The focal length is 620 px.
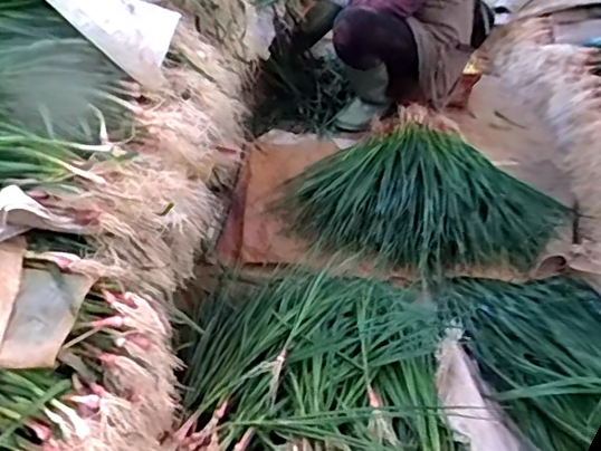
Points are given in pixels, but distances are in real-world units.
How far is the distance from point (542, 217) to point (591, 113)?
0.432 meters

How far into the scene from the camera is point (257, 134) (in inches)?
70.23

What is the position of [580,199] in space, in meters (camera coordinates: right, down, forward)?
(0.689, -0.065, 1.527)

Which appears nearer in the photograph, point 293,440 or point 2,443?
point 2,443

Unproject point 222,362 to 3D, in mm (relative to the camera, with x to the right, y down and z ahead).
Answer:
(-127, 225, 1018)

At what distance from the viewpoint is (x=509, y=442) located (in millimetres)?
1008

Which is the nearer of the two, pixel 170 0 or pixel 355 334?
pixel 355 334

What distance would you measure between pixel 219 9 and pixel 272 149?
610 mm

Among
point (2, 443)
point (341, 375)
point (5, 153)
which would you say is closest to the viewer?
point (2, 443)

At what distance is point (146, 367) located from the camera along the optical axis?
0.824m

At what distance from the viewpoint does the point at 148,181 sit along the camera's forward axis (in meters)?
0.897

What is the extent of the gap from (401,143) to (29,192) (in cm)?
101.6

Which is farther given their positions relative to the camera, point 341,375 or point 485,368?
point 485,368

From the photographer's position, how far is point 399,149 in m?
1.589

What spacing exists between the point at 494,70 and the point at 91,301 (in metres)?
1.749

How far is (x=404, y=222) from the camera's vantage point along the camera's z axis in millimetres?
1386

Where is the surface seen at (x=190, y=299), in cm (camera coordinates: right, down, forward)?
(-23.1, 15.6, 130.4)

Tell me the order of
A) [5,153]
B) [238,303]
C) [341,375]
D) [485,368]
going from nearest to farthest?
[5,153], [341,375], [485,368], [238,303]

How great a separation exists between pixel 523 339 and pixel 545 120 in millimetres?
1030

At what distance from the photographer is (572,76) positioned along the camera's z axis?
1.892 meters

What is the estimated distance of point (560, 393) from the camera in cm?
100.4

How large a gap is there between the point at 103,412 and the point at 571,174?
1383 millimetres

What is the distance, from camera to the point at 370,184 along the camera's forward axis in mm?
1511
